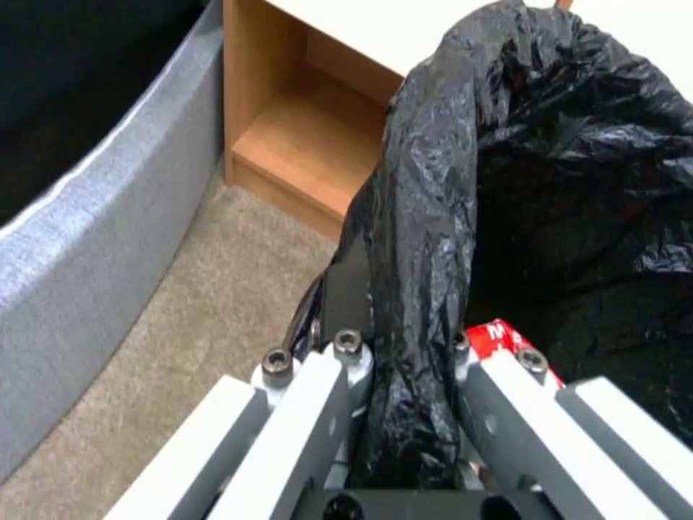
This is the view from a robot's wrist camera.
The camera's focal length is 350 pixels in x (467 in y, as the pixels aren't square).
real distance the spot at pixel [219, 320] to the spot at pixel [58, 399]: 20 centimeters.
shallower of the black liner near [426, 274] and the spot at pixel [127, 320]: The black liner near [426, 274].
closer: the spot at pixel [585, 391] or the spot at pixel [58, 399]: The spot at pixel [585, 391].
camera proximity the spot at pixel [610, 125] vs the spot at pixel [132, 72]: The spot at pixel [610, 125].
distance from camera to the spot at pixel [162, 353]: 49 centimeters.
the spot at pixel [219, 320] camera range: 53 centimeters.
